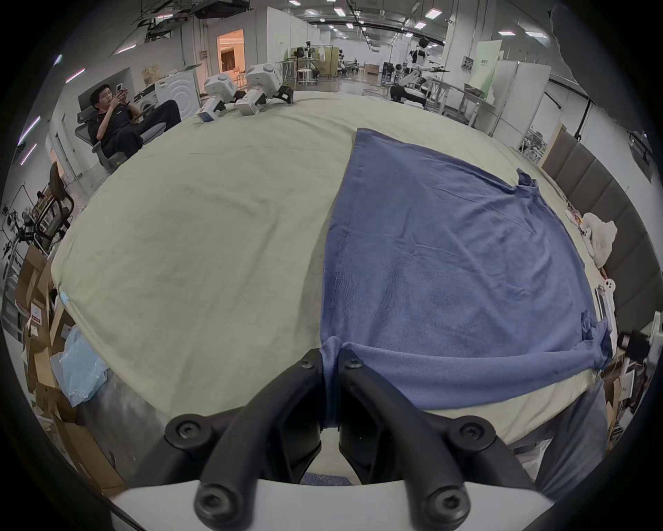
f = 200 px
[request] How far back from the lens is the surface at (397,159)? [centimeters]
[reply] Around 30 centimeters.
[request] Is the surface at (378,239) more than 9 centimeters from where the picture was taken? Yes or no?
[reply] yes
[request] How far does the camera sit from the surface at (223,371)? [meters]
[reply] Looks like 0.12 meters.
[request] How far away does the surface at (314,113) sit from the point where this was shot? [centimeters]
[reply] Approximately 45 centimeters.
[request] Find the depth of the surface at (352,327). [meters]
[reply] About 0.15 meters from the camera.
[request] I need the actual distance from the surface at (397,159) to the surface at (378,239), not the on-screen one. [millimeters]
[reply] The distance is about 205 millimeters.
